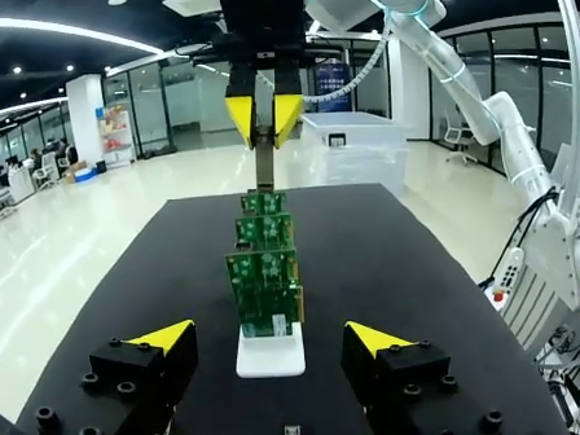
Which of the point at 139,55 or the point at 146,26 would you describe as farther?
the point at 139,55

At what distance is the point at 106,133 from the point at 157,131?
116.1 cm

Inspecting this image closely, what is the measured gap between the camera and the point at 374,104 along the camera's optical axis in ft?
16.71

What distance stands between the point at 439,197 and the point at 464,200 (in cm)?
31.9

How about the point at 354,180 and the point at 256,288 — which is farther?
the point at 354,180

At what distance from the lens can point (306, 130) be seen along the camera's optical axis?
2878 mm

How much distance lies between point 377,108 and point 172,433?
5848mm

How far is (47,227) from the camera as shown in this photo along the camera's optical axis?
8.582 feet

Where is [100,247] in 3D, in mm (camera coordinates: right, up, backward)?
(-1786, -278, -2115)

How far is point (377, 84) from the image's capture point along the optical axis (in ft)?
16.26

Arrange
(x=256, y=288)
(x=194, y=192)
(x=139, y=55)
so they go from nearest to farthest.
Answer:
(x=256, y=288), (x=194, y=192), (x=139, y=55)

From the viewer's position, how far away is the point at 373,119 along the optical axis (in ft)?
8.72

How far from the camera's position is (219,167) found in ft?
13.33

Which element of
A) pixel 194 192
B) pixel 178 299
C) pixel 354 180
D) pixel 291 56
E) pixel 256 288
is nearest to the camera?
pixel 291 56

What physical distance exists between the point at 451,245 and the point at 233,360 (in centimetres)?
207.2

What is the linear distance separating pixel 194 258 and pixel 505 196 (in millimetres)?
3757

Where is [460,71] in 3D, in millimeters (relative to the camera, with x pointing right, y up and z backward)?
(458, 389, -547)

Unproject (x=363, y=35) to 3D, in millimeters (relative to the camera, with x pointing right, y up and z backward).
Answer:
(1566, 3796, -4631)

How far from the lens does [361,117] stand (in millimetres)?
2899

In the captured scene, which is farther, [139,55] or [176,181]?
[139,55]

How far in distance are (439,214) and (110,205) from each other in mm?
3918

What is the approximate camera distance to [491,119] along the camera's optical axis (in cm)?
59.4

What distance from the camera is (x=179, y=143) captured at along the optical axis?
17.069 ft
